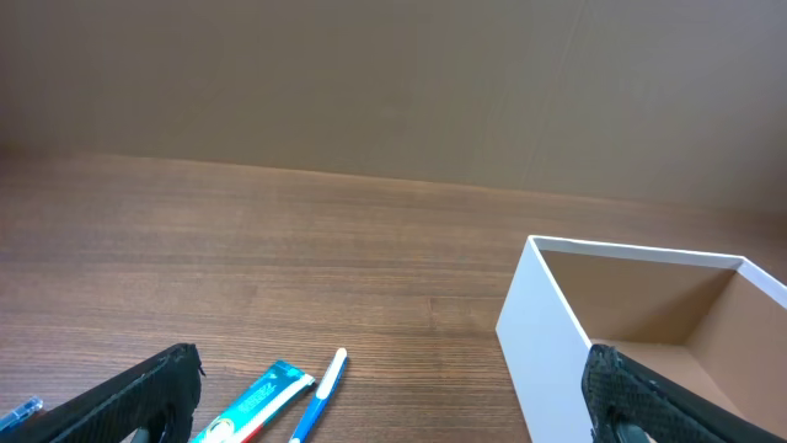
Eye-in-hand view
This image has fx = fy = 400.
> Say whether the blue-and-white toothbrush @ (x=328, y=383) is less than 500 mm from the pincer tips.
Yes.
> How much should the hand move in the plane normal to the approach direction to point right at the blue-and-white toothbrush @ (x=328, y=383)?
45 mm to the left / 149 mm down.
